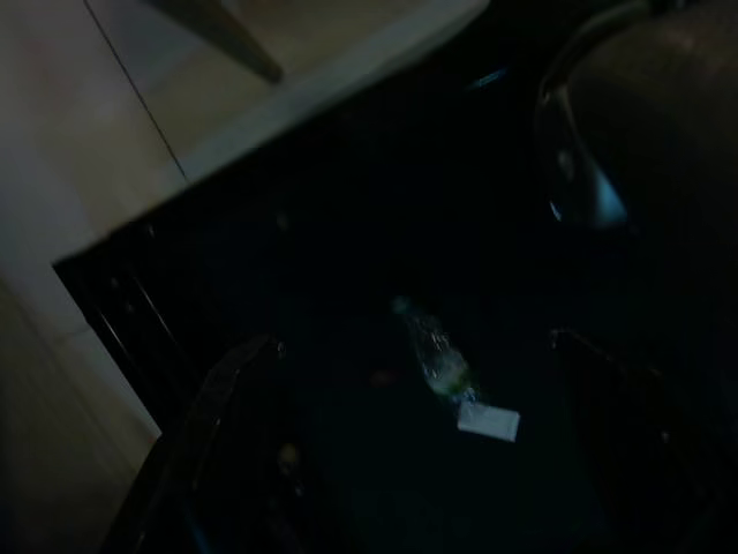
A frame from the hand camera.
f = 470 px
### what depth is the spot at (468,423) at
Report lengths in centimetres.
It's about 68.5 cm away.

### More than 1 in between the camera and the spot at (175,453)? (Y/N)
Y

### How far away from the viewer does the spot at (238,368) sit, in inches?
I'd say 3.5 in.

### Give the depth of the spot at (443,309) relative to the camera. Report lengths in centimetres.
I'd estimate 63.0 cm.

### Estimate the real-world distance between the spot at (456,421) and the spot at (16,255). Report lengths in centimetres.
Around 79.5 cm, point to point.

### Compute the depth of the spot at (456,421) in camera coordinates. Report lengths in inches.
Around 27.1 in.

